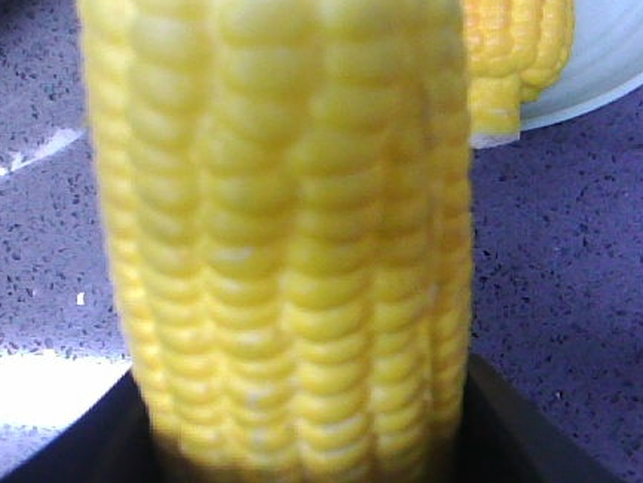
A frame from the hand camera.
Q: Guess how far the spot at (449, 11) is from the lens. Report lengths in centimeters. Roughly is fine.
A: 7 cm.
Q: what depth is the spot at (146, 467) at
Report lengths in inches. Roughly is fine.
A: The depth is 4 in.
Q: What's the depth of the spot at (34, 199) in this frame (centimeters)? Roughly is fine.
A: I'd say 24 cm.
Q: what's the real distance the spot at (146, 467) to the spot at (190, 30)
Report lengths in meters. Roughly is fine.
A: Estimated: 0.06 m.
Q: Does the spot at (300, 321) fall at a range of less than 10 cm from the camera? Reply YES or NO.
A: YES
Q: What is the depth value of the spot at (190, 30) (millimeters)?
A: Roughly 65 mm.
